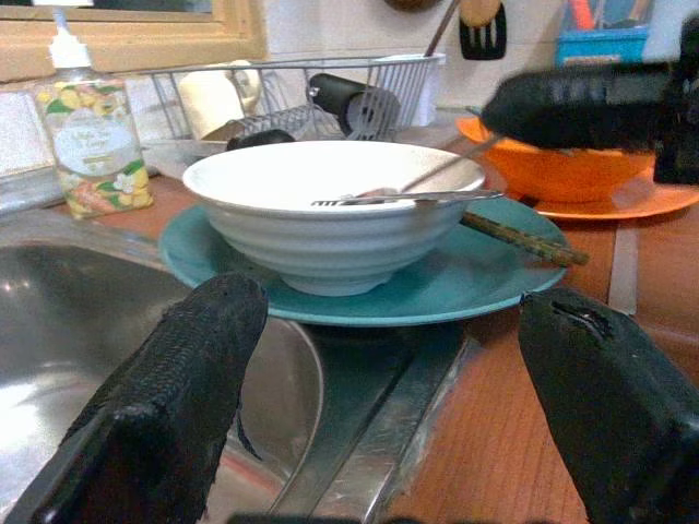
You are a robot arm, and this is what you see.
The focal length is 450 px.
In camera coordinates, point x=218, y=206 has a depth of 7.4 inches.
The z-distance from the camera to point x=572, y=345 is 3.1 inches.
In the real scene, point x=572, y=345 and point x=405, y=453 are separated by 3.9 inches, point to point.
